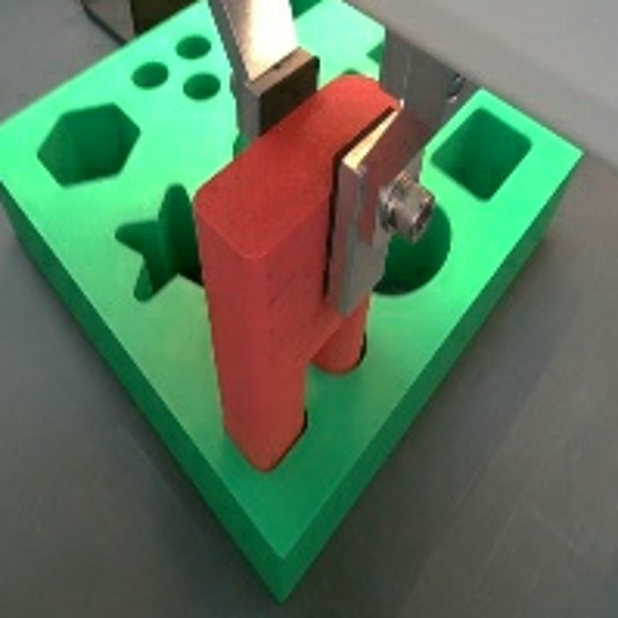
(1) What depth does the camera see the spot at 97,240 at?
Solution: 21.9 cm.
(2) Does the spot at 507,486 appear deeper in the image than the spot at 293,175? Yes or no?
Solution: Yes.
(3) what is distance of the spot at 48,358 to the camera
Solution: 24.5 cm.
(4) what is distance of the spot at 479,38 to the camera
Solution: 6.8 cm.
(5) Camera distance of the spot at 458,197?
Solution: 24.5 cm.
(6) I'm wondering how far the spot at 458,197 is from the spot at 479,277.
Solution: 3.9 cm.
